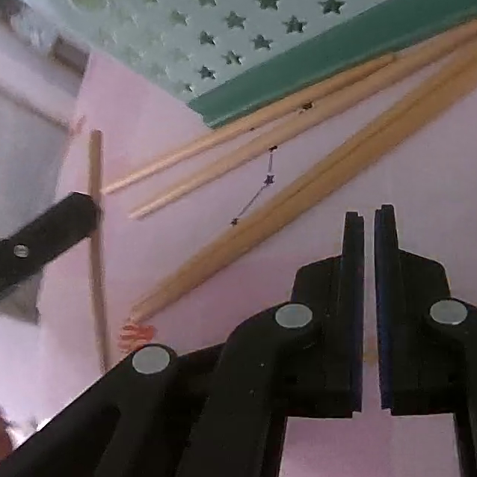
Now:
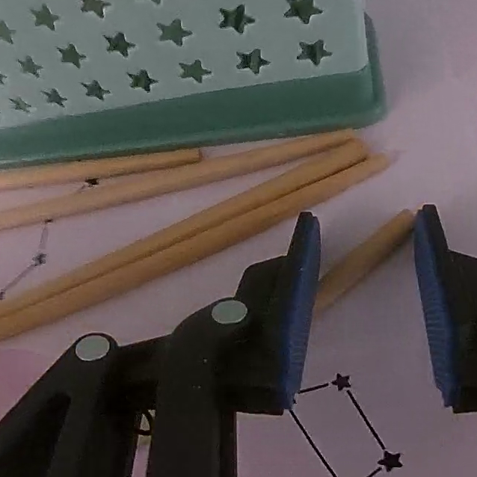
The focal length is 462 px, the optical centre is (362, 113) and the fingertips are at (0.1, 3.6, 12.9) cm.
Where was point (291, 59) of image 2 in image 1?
out of view
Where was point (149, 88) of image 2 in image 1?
[339, 10]
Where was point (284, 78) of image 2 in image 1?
out of view
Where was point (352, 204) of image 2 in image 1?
out of view
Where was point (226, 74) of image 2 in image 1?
out of view
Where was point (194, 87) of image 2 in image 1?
out of view
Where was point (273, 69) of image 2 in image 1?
out of view
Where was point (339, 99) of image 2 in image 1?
out of view
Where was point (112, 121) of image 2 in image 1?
[314, 49]
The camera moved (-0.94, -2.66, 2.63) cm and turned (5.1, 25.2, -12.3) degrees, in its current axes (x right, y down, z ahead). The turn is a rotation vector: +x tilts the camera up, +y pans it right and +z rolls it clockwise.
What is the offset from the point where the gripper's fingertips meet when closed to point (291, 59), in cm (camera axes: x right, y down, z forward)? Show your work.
Match in image 1: out of view, so can't triangulate
Estimated depth ≈ 13.5 cm
Right of the camera = (x - centre x) · depth / focal length = (291 - 362) · 13.5 / 462 = -2.1 cm
Down from the camera = (y - centre y) · depth / focal length = (59 - 113) · 13.5 / 462 = -1.6 cm
Offset = (right, down, depth) - fingertips = (-2.1, -1.6, 13.5) - (0.1, 3.6, 12.9) = (-2.2, -5.2, 0.6) cm
If I closed now, would that point be between the fingertips? no
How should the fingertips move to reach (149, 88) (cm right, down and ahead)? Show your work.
Match in image 1: (339, 10)
Lens distortion: large, but it mostly cancels out here
With the camera's turn undone = (339, 10) rotated by (-5.1, -25.2, 12.3) degrees = (142, 17)
Parallax in y = 17 - 88 = -71 px
Pixels from centre = 17 - 113 = -96 px
Depth = (focal length · move down - pixels from centre · move ahead) / parallax = (462 · (-2.66) - (-96) · 2.63) / (-71) = (-1228.92 - (-252.48)) / (-71) = -976.44 / (-71) = 13.8 cm
Right of the camera ≈ -6.9 cm
Down from the camera ≈ -0.8 cm
Offset = (right, down, depth) - fingertips = (-6.9, -0.8, 13.8) - (0.1, 3.6, 12.9) = (-7.0, -4.4, 0.9) cm
If I closed now, would that point be between the fingertips? no
